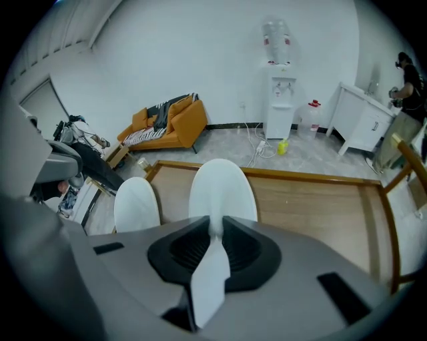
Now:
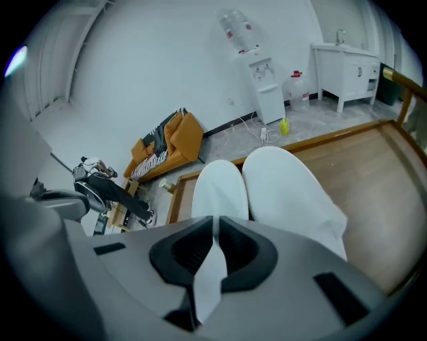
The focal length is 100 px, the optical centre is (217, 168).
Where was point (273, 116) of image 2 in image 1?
[275, 134]
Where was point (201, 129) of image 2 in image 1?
[205, 120]
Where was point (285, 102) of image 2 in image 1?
[293, 125]
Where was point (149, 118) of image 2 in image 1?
[161, 91]
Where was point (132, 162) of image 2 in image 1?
[129, 128]
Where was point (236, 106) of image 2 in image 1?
[246, 111]
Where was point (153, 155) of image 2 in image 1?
[151, 128]
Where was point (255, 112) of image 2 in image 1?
[261, 124]
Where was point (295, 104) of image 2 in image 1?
[302, 131]
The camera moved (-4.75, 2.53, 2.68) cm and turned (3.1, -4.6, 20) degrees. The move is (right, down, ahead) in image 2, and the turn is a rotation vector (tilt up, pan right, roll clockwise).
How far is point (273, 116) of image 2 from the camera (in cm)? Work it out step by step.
Match in image 1: (275, 134)
Lens distortion: too large to triangulate
Depth by eye ≈ 106.6 cm
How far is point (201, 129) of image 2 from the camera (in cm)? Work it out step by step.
Match in image 1: (205, 120)
Lens distortion: small
Without the rotation = (205, 120) rotated by (-3.1, 4.6, -20) degrees = (199, 132)
Parallax in y = 132 − 129 = 3 px, too small to triangulate
Depth by eye ≈ 154.6 cm
